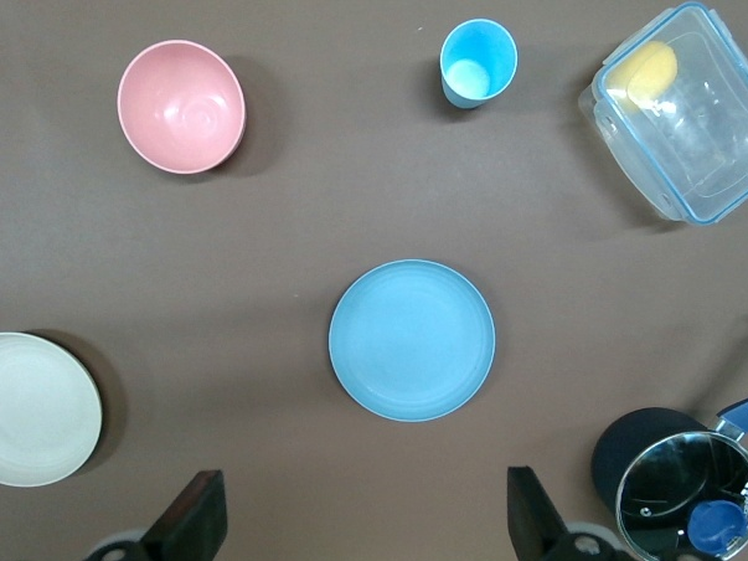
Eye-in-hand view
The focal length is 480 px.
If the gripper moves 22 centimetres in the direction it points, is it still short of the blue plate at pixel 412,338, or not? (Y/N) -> Y.
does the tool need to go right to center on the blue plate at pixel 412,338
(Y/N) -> Y.
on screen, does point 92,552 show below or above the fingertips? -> Below.
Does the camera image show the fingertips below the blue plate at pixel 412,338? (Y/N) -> Y.
